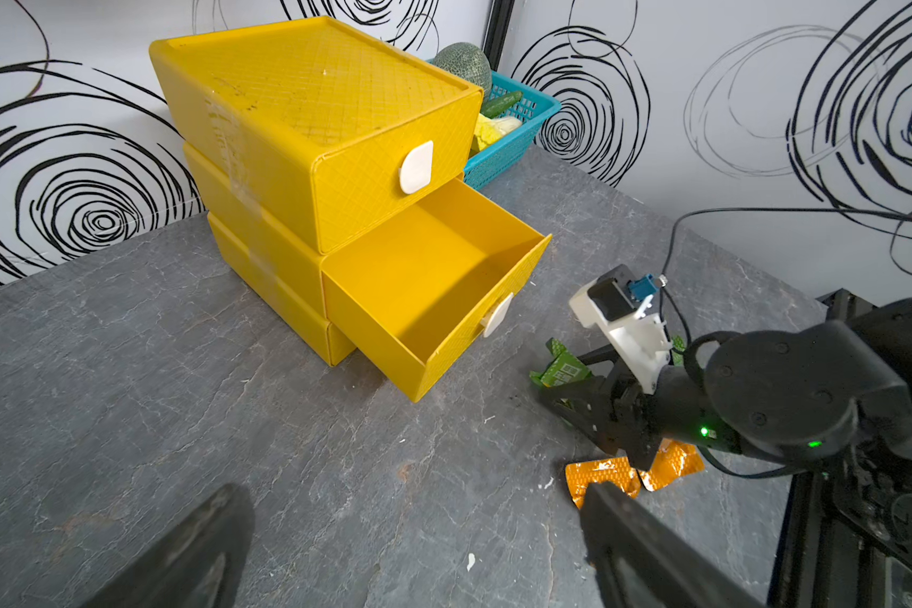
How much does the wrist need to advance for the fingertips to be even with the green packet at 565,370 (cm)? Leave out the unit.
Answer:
23.2
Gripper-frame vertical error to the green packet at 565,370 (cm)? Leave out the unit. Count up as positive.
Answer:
-14.2
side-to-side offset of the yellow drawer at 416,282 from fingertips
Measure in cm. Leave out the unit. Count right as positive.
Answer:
0.2
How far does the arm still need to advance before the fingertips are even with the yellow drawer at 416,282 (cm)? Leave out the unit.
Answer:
26.0
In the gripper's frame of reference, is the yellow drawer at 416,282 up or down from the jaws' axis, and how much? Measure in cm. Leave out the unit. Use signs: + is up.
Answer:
-6.2
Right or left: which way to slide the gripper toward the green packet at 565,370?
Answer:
right
